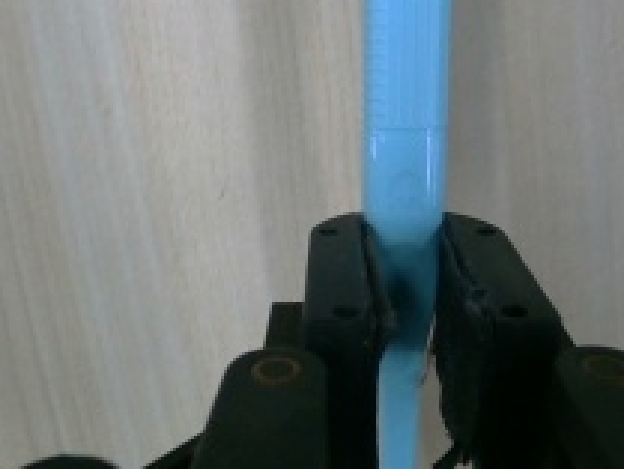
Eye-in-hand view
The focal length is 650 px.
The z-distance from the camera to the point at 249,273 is 0.148 m.
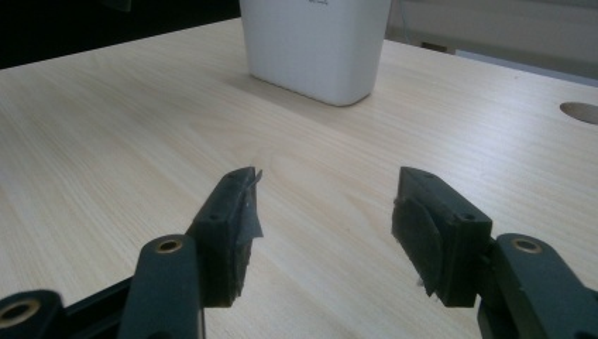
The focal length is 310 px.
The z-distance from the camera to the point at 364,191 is 0.206 m.
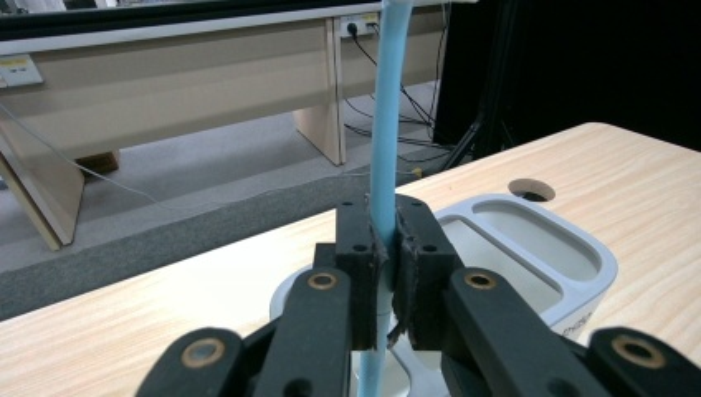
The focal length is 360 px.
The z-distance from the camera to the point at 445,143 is 1.532 m.
